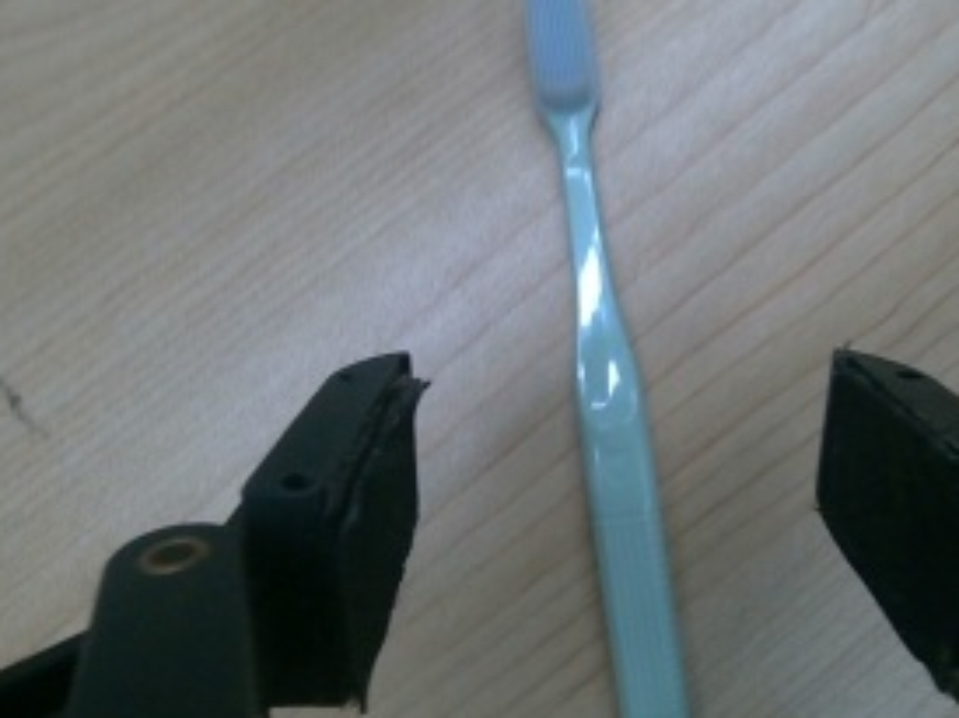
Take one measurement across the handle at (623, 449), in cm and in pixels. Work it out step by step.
Real span ≈ 1.3 cm
Opposite edges: (585, 455), (650, 446)
Span in pixels = √((650 − 585)² + (455 − 446)²) = 66 px
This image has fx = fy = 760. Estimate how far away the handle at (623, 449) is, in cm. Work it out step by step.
Distance from the camera = focal length × real span ÷ span in pixels = 760 × 1.3 ÷ 66 = 15.0 cm
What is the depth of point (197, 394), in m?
0.152
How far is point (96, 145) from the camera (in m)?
0.153
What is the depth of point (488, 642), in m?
0.148
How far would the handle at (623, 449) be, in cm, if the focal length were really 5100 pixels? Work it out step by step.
Distance from the camera = focal length × real span ÷ span in pixels = 5100 × 1.3 ÷ 66 = 100.5 cm
